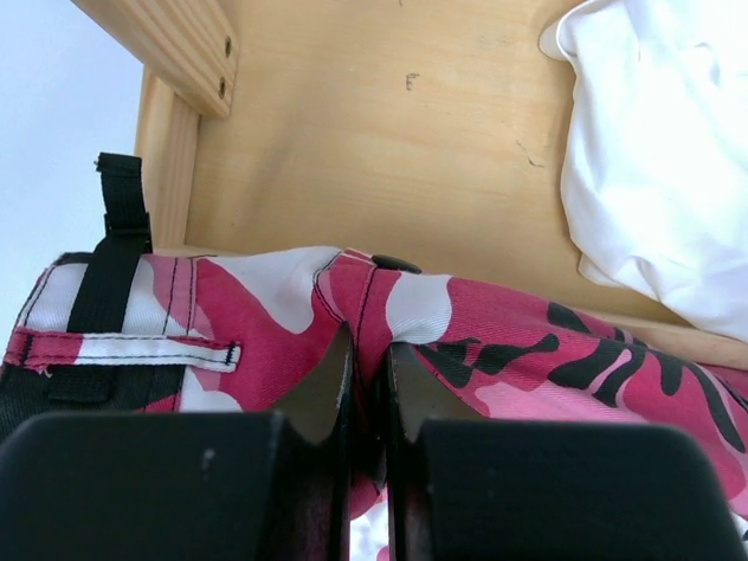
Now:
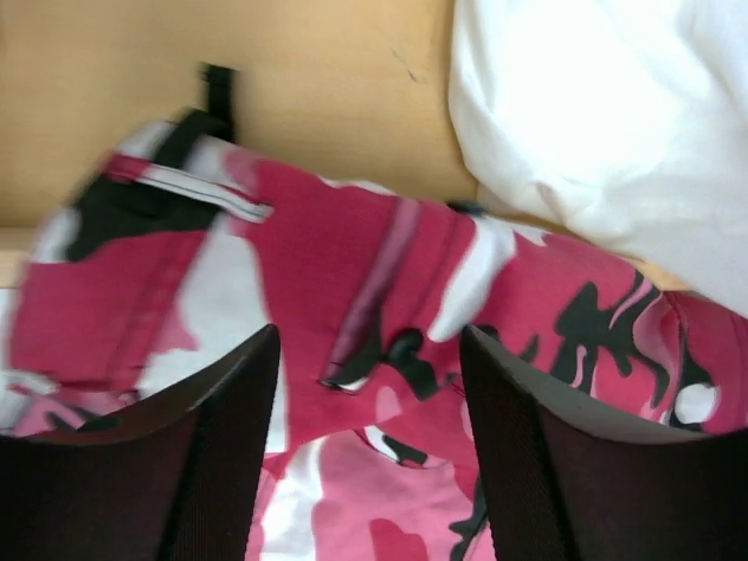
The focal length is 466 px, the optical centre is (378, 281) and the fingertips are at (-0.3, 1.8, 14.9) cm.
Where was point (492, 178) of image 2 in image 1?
[595, 250]
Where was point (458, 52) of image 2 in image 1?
[573, 145]
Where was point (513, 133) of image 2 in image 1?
[617, 213]
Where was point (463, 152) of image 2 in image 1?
[569, 226]
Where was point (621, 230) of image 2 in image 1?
[718, 313]
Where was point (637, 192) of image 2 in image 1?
[735, 279]
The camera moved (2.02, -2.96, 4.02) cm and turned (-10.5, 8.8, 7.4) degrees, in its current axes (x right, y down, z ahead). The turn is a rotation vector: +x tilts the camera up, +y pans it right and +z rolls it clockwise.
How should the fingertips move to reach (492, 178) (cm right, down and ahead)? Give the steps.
Same point in image 1: (595, 250)
Lens distortion: small
Without the rotation = (595, 250) rotated by (10.5, -8.8, -7.4) degrees = (508, 144)
Parallax in y = 144 − 178 = -34 px
Pixels from centre = 144 − 281 = -137 px
Depth = (focal length × move down − pixels from centre × move ahead) ÷ parallax = (466 × (-2.96) − (-137) × 4.02) ÷ (-34) = (-1379.36 − (-550.74)) ÷ (-34) = -828.62 ÷ (-34) = 24.4 cm
Right of the camera = (x − centre x) × depth ÷ focal length = (492 − 378) × 24.4 ÷ 466 = 6.0 cm
Down from the camera = (y − centre y) × depth ÷ focal length = (178 − 281) × 24.4 ÷ 466 = -5.4 cm
From the fingertips = (right, down, depth) − fingertips = (6.0, -5.4, 24.4) − (-0.3, 1.8, 14.9) = (6.3, -7.2, 9.5) cm
Between the fingers? no
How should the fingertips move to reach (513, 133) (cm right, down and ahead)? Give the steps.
Same point in image 1: (617, 213)
Lens distortion: small
Without the rotation = (617, 213) rotated by (10.5, -8.8, -7.4) degrees = (526, 104)
Parallax in y = 104 − 133 = -29 px
Pixels from centre = 104 − 281 = -177 px
Depth = (focal length × move down − pixels from centre × move ahead) ÷ parallax = (466 × (-2.96) − (-177) × 4.02) ÷ (-29) = (-1379.36 − (-711.54)) ÷ (-29) = -667.82 ÷ (-29) = 23.0 cm
Right of the camera = (x − centre x) × depth ÷ focal length = (513 − 378) × 23.0 ÷ 466 = 6.7 cm
Down from the camera = (y − centre y) × depth ÷ focal length = (133 − 281) × 23.0 ÷ 466 = -7.3 cm
From the fingertips = (right, down, depth) − fingertips = (6.7, -7.3, 23.0) − (-0.3, 1.8, 14.9) = (7.0, -9.1, 8.1) cm
Between the fingers? no
